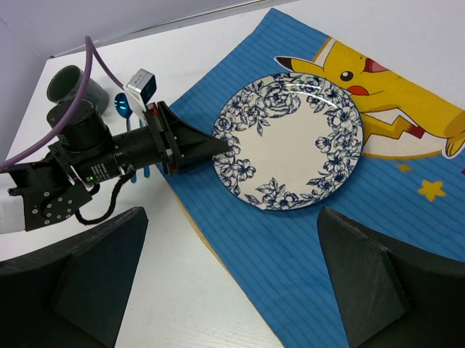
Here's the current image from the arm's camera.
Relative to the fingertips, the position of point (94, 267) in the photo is lower.
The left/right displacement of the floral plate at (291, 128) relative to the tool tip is 9.0 cm right.
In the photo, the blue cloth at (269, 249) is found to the right of the gripper.
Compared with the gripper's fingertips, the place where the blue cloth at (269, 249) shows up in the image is lower.
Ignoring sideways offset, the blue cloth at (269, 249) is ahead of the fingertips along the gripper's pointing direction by 9.2 cm.
